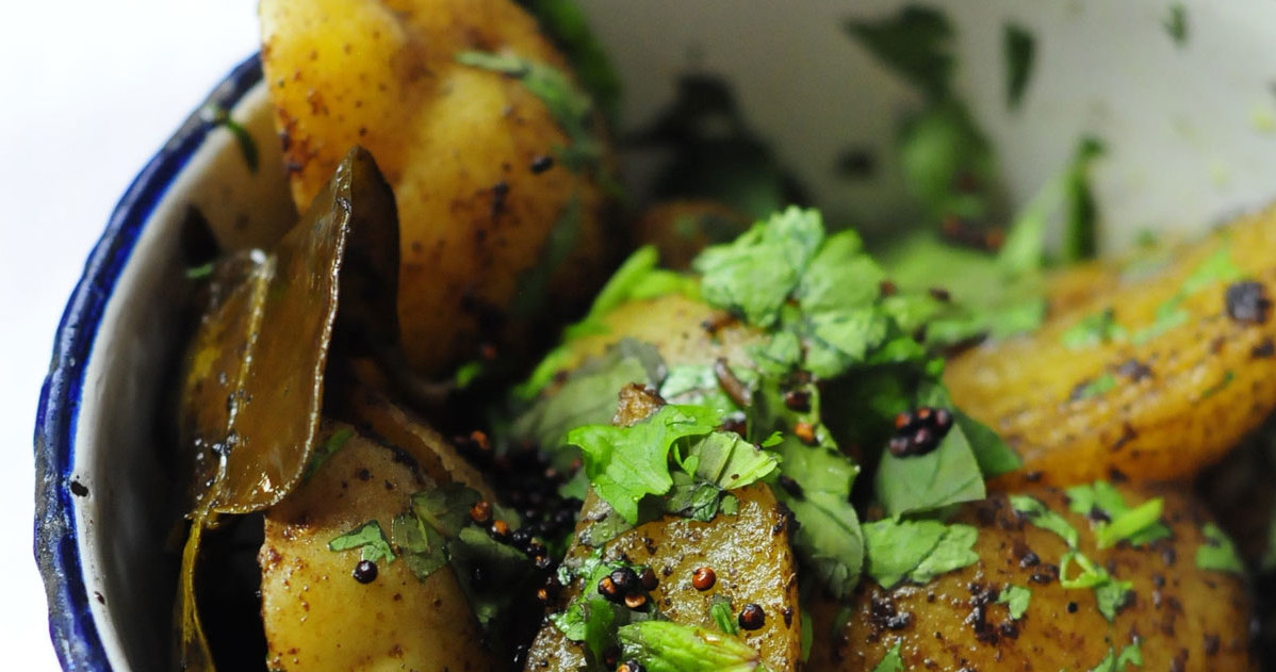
farther from lens, the out-of-focus herb located at (1017,62) or the fried curry leaf located at (289,342) = the out-of-focus herb
lens-to-pixel (189,217) distance = 17.9 cm
pixel (743,316) depth (from camera) = 17.9 cm
